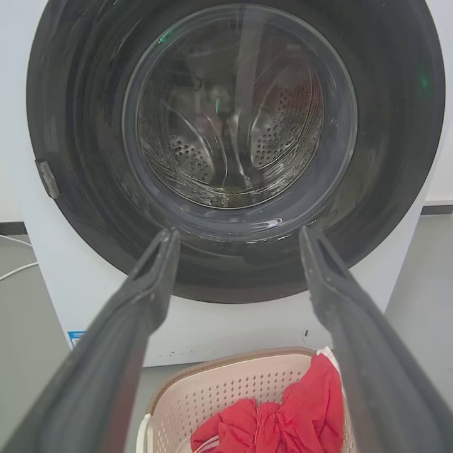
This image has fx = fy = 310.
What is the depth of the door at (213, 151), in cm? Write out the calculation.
True span ≈ 49.0 cm
Opposite edges: (34, 151), (434, 151)
Span in pixels = 434 - 34 = 400 px
Distance = focal length × true span / span in pixels = 310 × 49.0 / 400 = 38.0 cm
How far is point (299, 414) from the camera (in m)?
0.468
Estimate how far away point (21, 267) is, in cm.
92.0
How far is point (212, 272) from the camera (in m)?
0.469
